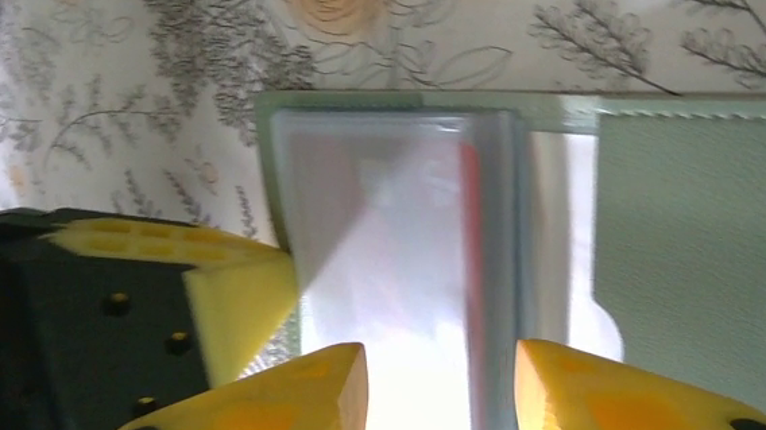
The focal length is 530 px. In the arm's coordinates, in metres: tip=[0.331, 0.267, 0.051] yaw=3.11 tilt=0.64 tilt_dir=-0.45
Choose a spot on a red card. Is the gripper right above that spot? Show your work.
Red card: pixel (469, 235)
Where the gripper would land: (513, 305)
Offset right in the picture ≈ -0.009 m
Offset up in the picture ≈ 0.016 m
Picture right, in the arm's axes = (cos(yaw), sin(yaw)) = (cos(3.11), sin(3.11)) = (-1.000, 0.032)
Picture up, in the arm's axes = (-sin(yaw), cos(yaw)) = (-0.032, -1.000)
Move = offset right × picture right + offset up × picture up = -0.009 × (-1.000, 0.032) + 0.016 × (-0.032, -1.000) = (0.008, -0.016) m
Target = tip + move = (0.331, 0.267) + (0.008, -0.016) = (0.339, 0.251) m
Length of the move = √(0.008² + (-0.016)²) = 0.018 m
Lined up (within 0.02 m)? 0.018 < 0.02, so yes
